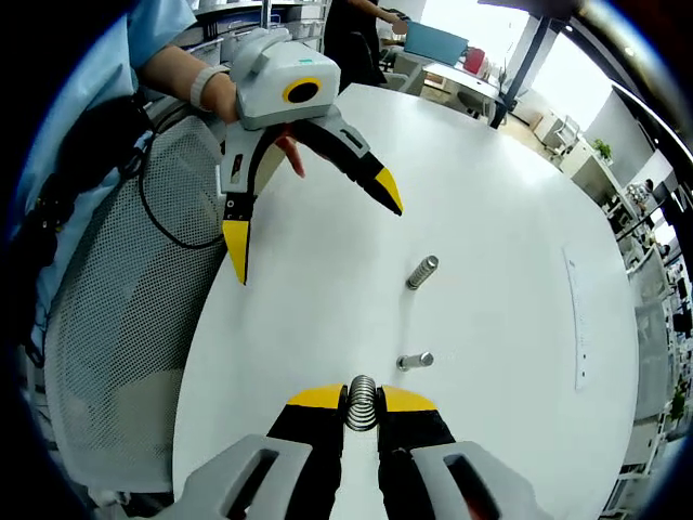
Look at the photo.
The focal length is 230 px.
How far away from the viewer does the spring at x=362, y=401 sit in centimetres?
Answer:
about 9.6 cm
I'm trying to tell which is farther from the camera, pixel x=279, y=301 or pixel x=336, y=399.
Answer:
pixel x=279, y=301
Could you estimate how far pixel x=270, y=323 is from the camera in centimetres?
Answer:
about 22.1 cm
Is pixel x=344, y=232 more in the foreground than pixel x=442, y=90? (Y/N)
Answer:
Y
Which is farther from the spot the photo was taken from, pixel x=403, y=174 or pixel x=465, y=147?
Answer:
pixel x=465, y=147
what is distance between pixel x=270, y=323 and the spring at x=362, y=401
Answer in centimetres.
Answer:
about 15.4 cm
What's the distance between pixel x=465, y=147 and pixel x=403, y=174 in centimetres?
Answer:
about 23.0 cm
